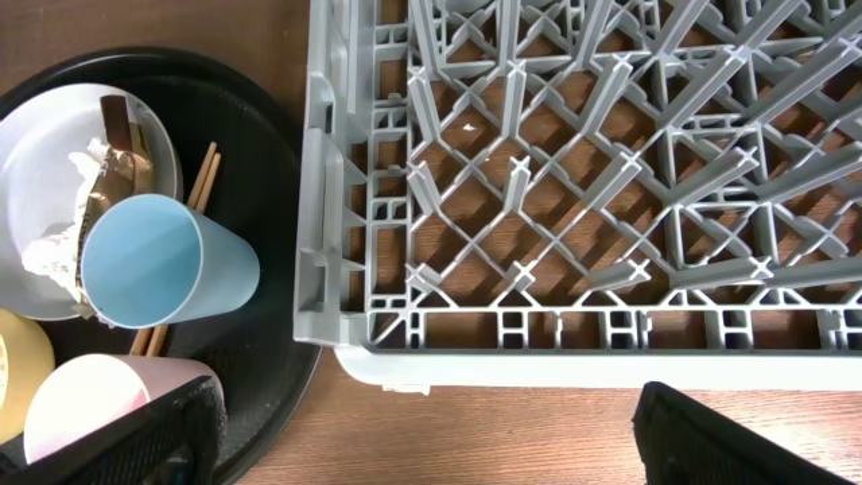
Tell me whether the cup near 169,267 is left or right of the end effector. Left, I think.
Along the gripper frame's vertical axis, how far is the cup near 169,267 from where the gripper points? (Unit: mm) The up/down move of the end effector in its own frame that lines it up with the cup near 169,267 is 70 millimetres down.
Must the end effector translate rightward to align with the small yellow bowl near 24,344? no
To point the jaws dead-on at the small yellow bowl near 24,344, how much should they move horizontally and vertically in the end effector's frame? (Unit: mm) You'd move 292 millimetres to the left and 127 millimetres down.
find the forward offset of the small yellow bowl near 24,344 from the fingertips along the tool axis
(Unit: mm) Estimated 180 millimetres.
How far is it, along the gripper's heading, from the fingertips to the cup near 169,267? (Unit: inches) The cup near 169,267 is 7.6 inches ahead.
